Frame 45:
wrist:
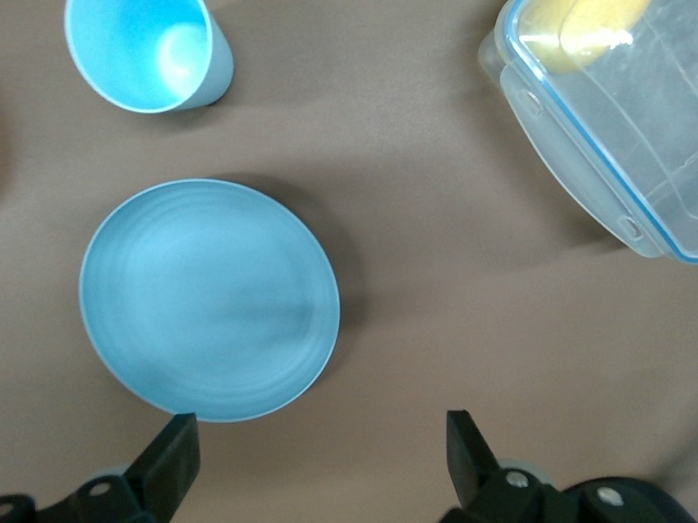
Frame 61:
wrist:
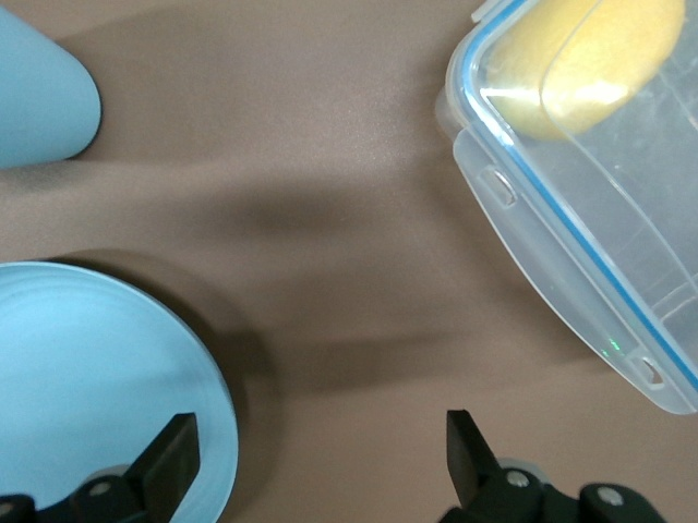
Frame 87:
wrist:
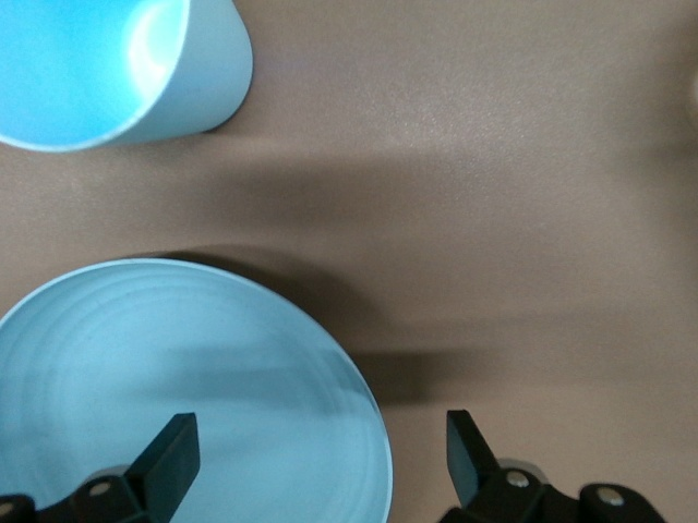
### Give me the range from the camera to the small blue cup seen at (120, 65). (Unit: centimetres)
17.1 cm

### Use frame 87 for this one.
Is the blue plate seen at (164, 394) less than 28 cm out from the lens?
yes

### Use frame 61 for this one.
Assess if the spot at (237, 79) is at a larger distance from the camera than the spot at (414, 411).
no

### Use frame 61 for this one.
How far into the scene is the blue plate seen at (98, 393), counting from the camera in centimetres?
24.8 cm

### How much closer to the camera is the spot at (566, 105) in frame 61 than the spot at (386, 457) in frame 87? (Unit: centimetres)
3.4 cm

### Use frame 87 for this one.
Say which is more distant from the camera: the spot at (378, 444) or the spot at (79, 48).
the spot at (378, 444)

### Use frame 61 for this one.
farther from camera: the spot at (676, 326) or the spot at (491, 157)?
the spot at (676, 326)

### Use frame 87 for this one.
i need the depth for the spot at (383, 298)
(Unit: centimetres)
19.3 cm

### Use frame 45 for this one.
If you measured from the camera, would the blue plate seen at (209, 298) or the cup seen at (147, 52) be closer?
the cup

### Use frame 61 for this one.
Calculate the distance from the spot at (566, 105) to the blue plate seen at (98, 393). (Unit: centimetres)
28.2 cm

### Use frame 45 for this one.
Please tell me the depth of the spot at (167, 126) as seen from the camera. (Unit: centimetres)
31.0 cm

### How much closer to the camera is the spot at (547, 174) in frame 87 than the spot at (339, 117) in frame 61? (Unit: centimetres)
4.5 cm

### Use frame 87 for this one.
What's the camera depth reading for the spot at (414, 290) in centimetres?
19.1 cm

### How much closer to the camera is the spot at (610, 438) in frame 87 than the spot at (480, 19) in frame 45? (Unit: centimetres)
9.0 cm

